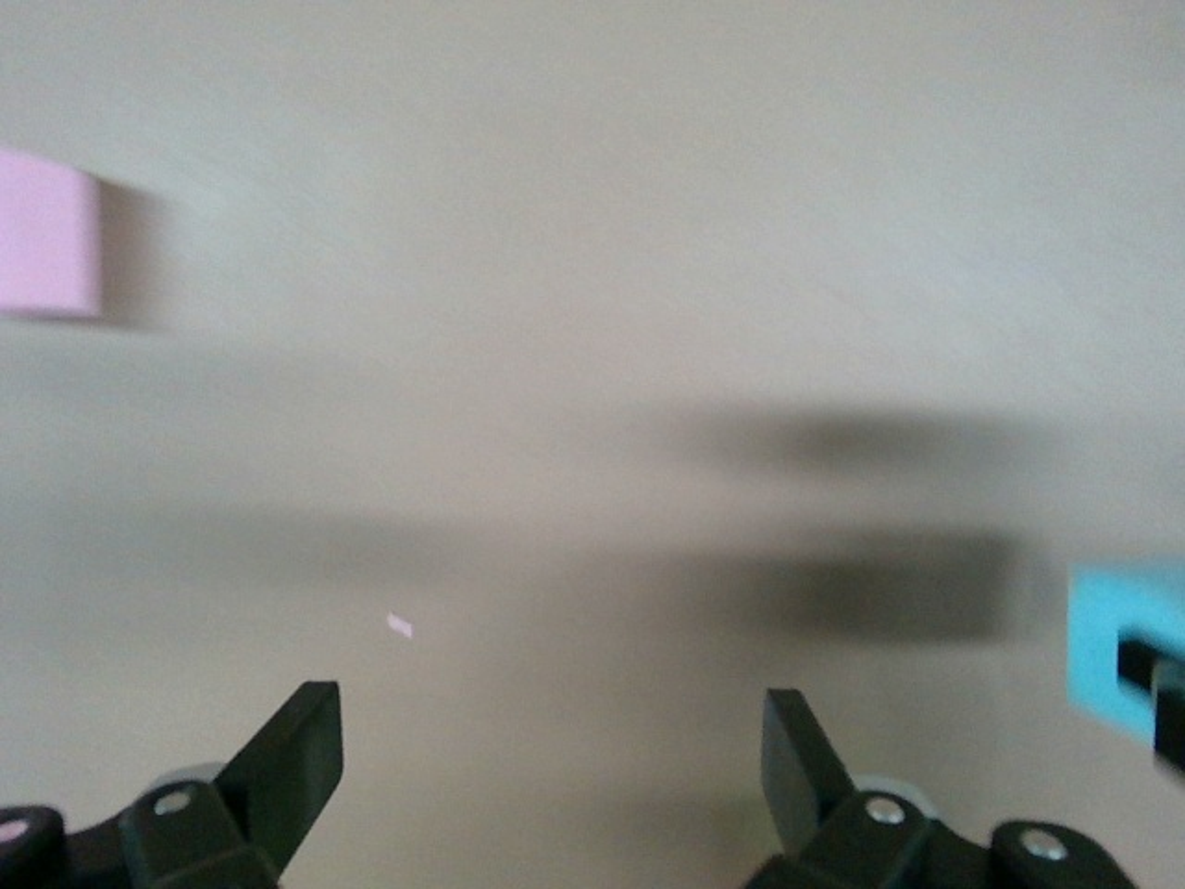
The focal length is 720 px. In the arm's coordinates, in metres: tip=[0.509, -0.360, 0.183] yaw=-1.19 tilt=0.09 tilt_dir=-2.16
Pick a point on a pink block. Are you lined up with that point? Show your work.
Pink block: pixel (47, 199)
Spot straight below the gripper: (557, 516)
Gap right in the picture ≈ -0.201 m
Gap up in the picture ≈ 0.146 m
Picture right, in the arm's axes = (cos(yaw), sin(yaw)) = (cos(-1.19), sin(-1.19)) = (0.372, -0.928)
Picture up, in the arm's axes = (-sin(yaw), cos(yaw)) = (0.928, 0.372)
Move = gap right · picture right + gap up · picture up = -0.201 · (0.372, -0.928) + 0.146 · (0.928, 0.372) = (0.061, 0.241) m
New position = tip + move = (0.509, -0.360) + (0.061, 0.241) = (0.570, -0.119) m
Distance to move = √(0.061² + 0.241²) = 0.249 m
Lined up (within 0.02 m)? 0.249 ≥ 0.02, so no
